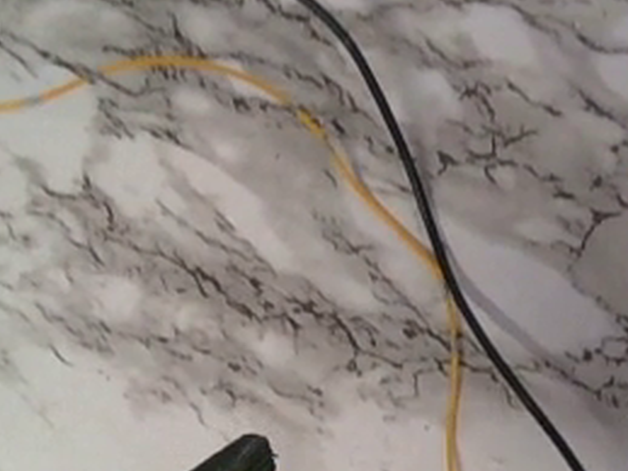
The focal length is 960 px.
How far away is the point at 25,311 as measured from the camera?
0.837 feet

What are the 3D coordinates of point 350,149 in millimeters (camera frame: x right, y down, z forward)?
(10, -22, 248)

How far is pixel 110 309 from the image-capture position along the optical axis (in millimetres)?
251

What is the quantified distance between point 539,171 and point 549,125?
0.012 m

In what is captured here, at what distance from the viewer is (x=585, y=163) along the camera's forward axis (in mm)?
237

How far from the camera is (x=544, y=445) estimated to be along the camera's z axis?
22.7 cm

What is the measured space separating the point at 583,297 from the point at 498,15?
76 millimetres

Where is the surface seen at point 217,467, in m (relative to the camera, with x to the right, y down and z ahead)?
(-0.013, 0.031, 0.130)

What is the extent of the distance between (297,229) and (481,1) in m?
0.075

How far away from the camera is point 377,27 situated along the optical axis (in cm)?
25.2

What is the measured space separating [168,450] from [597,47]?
0.149 m

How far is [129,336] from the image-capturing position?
0.819 ft

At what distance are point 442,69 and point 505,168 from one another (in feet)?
0.100

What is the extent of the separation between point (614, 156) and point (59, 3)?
149 mm

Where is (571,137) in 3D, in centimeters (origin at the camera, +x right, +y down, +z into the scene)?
(6.5, -2.5, 23.9)

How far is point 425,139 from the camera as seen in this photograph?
0.245 metres

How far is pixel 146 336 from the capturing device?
0.249 meters

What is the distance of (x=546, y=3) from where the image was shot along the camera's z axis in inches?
9.68
